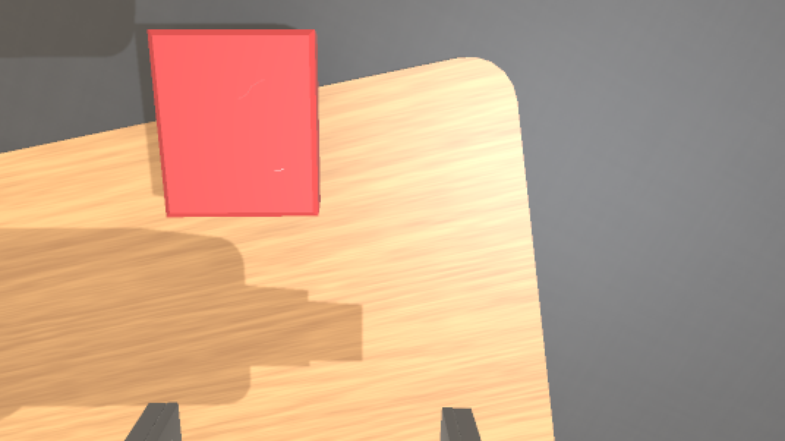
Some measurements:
how far should the hand go to the side and up or down to be in front of the spot at column 406, row 34
Answer in a sentence.
21 millimetres to the right and 80 millimetres up should do it.
Distance the end effector must still advance to come level with the block at column 237, row 120? Tell me briefly.
Roughly 27 millimetres ahead of the tips.
Figure out whether the block at column 237, row 120 lies left or right of the hand. Answer in a sentence.
The answer is left.
Would the gripper still be short of the spot at column 631, row 261 after advancing 80 millimetres in the direction it points? True or false?
false
After going 99 millimetres forward, am I still short of the spot at column 18, row 440? True or false?
false
Tell me the sideways offset of the spot at column 18, row 440 relative to the end effector. Answer in a sentence.
It comes to 91 millimetres to the left.
i need the depth for the spot at column 406, row 34
Answer in a sentence.
It's 139 millimetres away.
